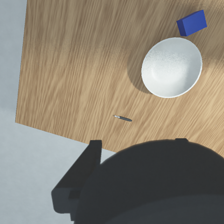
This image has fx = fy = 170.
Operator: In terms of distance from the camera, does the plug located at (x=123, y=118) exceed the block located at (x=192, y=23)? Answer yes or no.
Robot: Yes.
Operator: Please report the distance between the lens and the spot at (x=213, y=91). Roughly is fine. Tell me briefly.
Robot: Somewhere near 15 inches.
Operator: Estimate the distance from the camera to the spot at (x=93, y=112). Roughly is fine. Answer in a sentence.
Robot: The spot at (x=93, y=112) sits about 17 inches away.
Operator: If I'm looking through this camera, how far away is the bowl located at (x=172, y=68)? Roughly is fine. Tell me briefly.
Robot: Approximately 14 inches.
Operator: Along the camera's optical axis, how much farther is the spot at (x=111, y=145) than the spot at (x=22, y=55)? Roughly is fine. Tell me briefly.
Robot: Estimated 4 inches.
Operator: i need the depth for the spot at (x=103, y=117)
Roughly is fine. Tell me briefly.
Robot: Approximately 17 inches.
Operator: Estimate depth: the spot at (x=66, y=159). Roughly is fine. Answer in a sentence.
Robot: The depth is 60 inches.
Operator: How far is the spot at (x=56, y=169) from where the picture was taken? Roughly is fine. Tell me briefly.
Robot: 63 inches from the camera.
